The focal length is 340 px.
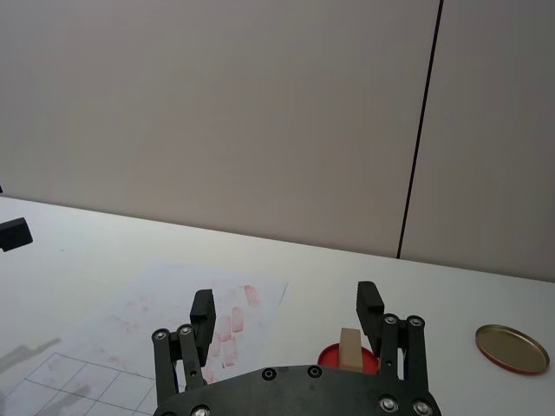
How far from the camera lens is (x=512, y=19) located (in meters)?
0.382

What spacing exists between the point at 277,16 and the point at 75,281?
44.8cm

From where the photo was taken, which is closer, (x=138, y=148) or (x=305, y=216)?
(x=305, y=216)

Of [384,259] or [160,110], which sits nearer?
[384,259]

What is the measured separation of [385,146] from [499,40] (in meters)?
0.174

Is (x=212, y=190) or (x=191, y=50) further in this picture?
(x=212, y=190)

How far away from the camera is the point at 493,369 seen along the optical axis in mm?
338

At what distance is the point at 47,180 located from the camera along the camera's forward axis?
0.682 meters

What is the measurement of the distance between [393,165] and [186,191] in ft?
1.133

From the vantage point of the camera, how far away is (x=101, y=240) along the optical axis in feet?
1.835

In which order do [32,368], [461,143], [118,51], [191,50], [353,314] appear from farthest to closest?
[118,51] → [191,50] → [461,143] → [353,314] → [32,368]

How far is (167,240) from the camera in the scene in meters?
0.564

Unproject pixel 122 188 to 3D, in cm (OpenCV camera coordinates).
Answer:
(-28.6, -3.7, 63.8)

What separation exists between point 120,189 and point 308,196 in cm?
35.7

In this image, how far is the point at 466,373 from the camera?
1.098 feet

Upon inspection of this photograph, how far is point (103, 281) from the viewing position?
1.512 feet

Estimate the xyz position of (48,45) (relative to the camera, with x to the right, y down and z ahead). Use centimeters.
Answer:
(-38.0, -27.3, 56.6)

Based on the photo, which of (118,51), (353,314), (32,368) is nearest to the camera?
(32,368)

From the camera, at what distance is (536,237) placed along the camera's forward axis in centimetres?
46.0

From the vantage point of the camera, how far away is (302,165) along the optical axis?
52.1 centimetres

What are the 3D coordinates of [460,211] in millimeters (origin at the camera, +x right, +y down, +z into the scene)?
(259, 5, 477)

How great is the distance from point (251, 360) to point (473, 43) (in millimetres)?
439

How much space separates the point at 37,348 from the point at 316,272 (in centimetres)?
34.0
